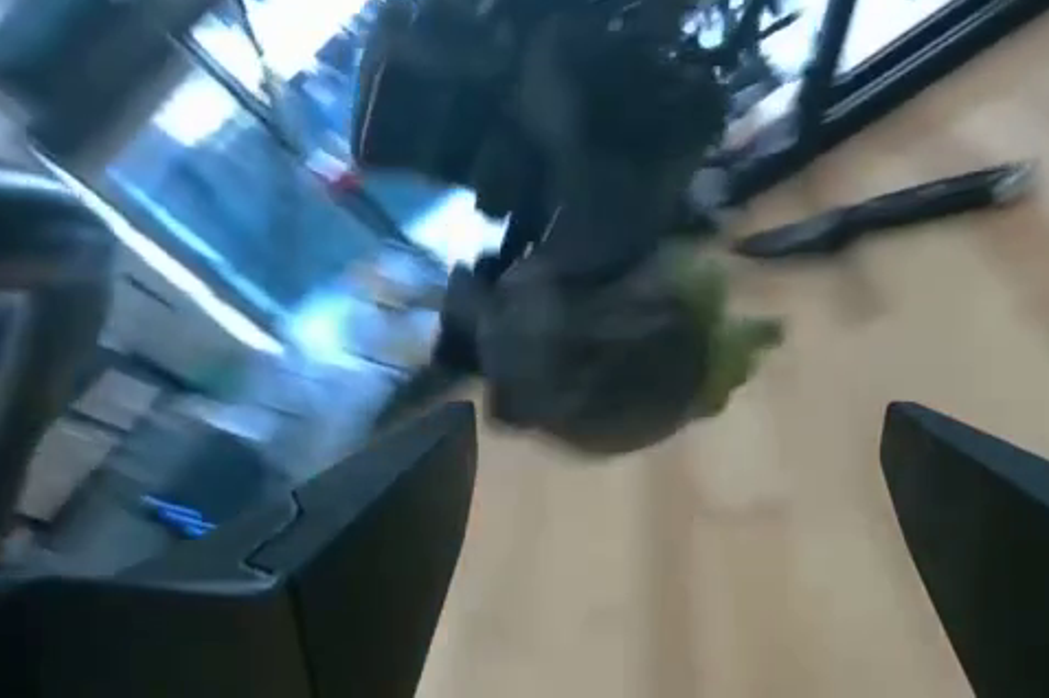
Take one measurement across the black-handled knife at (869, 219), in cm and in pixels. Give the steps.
Real size: about 18.9 cm
Edges: (744, 255), (1034, 174)
Size in the image = sqrt((1034 - 744)^2 + (255 - 174)^2) = 301 px
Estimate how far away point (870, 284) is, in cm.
40.9
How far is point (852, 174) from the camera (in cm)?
51.5
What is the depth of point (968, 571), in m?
0.085
